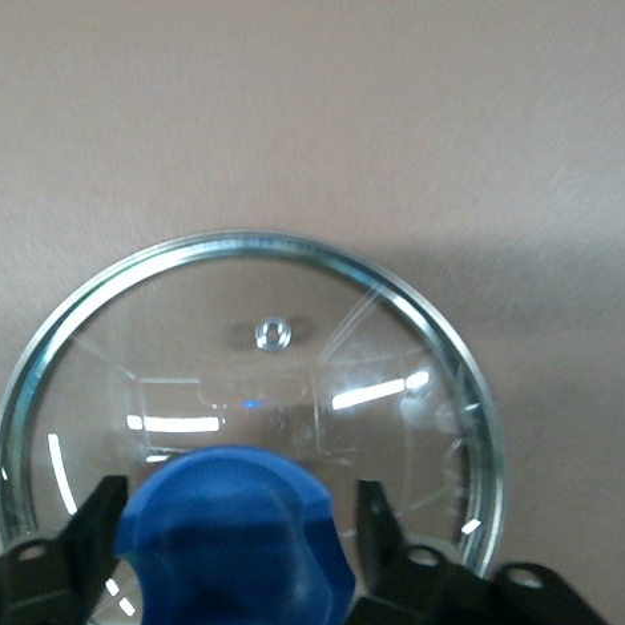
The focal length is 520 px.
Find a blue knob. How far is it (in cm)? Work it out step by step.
Pixel: (226, 537)
Endpoints: (115, 542), (339, 542)
Size in the image = 339 - 115 = 224 px
True size ≈ 5.6 cm
Depth = focal length · true size / size in the image = 520 · 5.6 / 224 = 13.0 cm
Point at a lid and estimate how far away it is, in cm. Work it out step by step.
Pixel: (279, 345)
Endpoints: (12, 377), (496, 421)
Size in the image = √((496 - 12)² + (421 - 377)²) = 486 px
True size ≈ 16.6 cm
Depth = focal length · true size / size in the image = 520 · 16.6 / 486 = 17.8 cm
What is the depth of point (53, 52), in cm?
17.1
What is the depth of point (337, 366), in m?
0.178
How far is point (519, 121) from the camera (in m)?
0.172
